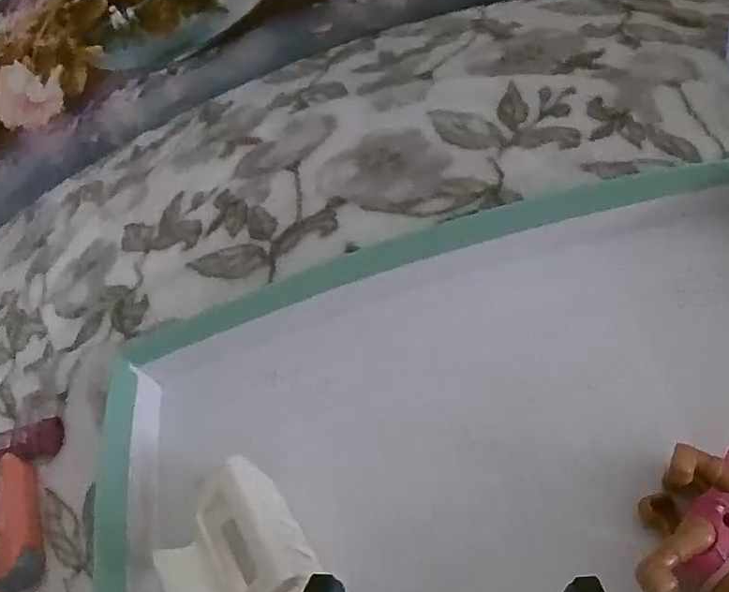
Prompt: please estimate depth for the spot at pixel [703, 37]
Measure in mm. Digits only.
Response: 299

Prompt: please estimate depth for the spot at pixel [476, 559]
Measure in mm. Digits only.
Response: 169

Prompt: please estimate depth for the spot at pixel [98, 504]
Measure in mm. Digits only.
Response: 208

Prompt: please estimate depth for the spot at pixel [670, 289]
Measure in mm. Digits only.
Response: 200

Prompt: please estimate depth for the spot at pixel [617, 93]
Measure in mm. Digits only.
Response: 284

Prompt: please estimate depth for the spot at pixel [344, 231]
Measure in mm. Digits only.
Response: 285

